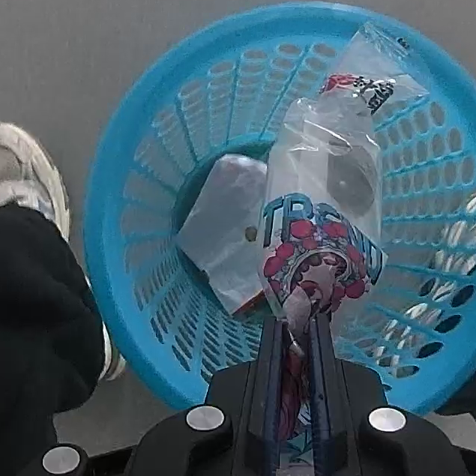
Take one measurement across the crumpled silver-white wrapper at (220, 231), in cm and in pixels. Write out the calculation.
Actual span ≈ 13.9 cm
Edges: (220, 302), (222, 155)
Span in pixels = √((222 - 220)² + (302 - 155)²) = 147 px
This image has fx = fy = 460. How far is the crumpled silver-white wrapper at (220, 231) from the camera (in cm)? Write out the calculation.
Depth = focal length · actual span / span in pixels = 460 · 13.9 / 147 = 43.5 cm
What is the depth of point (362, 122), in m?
0.177
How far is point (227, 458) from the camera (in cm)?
7.2
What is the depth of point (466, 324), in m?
0.283
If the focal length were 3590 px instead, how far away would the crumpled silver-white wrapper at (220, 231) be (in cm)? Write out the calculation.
Depth = focal length · actual span / span in pixels = 3590 · 13.9 / 147 = 339.5 cm
